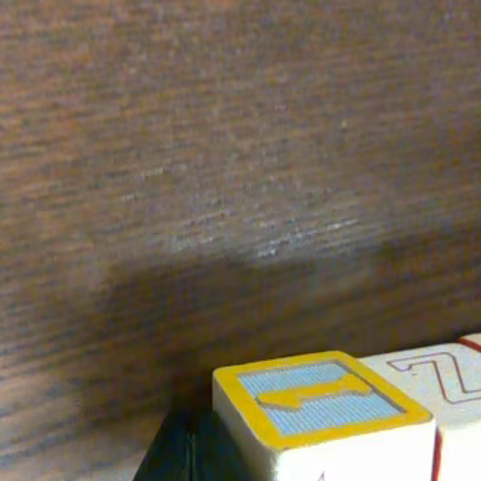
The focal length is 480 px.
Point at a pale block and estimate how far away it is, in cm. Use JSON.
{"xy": [333, 433], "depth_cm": 7.3}
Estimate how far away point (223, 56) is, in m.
0.085
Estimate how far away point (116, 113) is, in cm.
8.2
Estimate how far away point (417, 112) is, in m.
0.099
